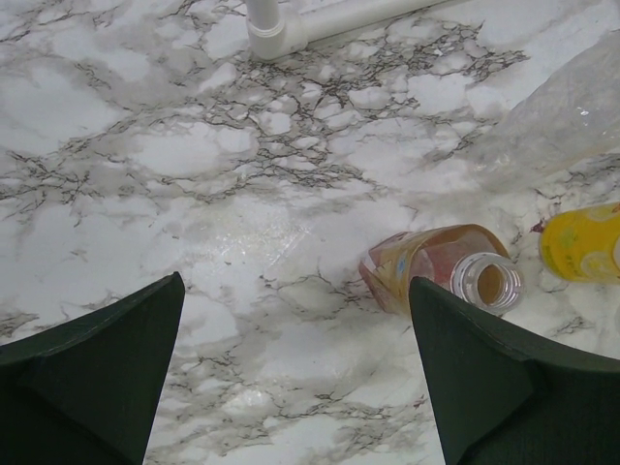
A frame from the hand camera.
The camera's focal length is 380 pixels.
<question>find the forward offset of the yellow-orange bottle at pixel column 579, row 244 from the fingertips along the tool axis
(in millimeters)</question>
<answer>112 mm in the pointing direction.</answer>
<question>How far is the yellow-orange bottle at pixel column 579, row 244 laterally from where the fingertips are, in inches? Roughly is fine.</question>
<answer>9 in right to line up with the yellow-orange bottle at pixel column 579, row 244.</answer>
